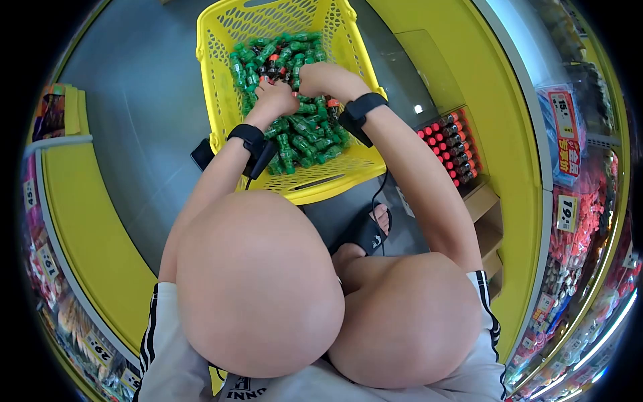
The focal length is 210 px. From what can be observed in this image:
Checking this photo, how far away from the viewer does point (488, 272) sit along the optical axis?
0.561 m

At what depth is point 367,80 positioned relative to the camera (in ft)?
1.038

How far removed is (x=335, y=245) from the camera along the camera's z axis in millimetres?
611

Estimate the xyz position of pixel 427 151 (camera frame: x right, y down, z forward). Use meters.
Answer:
(0.117, -0.071, 0.228)

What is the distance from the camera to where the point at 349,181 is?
35.1 centimetres

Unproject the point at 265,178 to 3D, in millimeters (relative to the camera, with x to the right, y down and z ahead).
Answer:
(-167, -75, 484)

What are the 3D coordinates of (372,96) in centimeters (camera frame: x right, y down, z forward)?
(5.1, -14.6, 23.5)

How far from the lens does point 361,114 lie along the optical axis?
231 millimetres

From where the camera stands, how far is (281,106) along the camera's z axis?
291 millimetres

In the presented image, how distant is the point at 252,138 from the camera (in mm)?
250

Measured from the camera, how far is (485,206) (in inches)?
19.11

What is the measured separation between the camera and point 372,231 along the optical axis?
57.8cm
